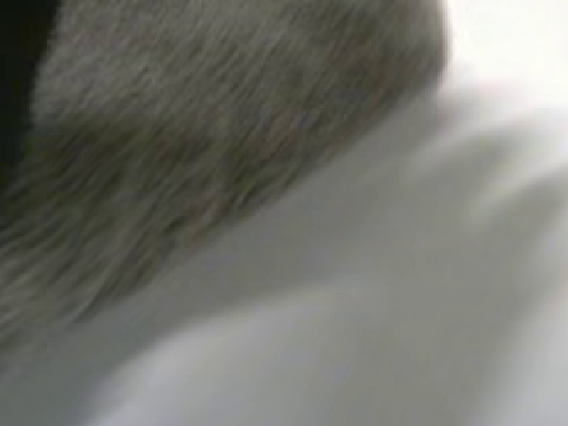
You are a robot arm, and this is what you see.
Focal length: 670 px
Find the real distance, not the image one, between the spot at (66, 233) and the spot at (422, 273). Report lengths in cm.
9 cm.
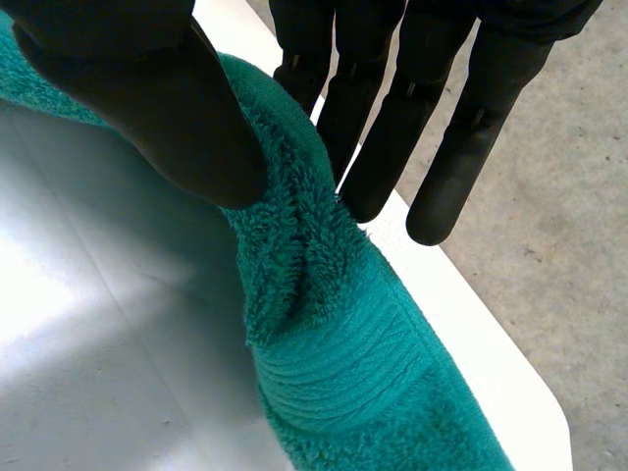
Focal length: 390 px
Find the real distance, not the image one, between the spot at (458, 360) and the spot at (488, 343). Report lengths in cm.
13 cm.
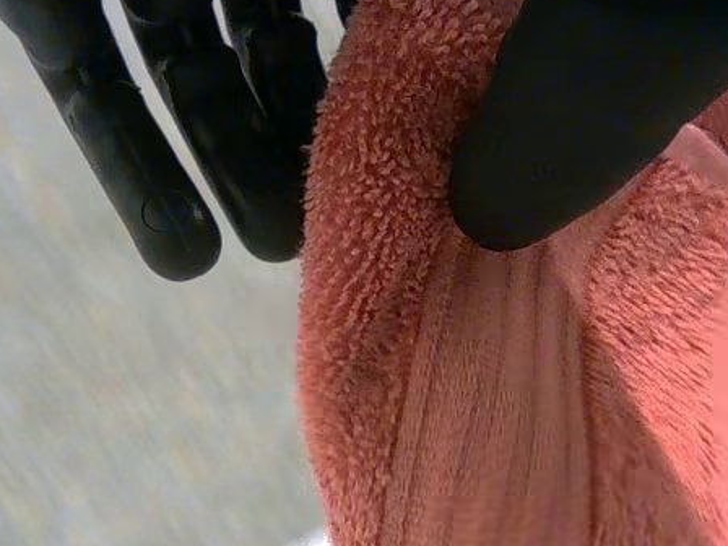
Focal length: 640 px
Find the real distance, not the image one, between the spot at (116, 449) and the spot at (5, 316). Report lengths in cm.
17 cm.
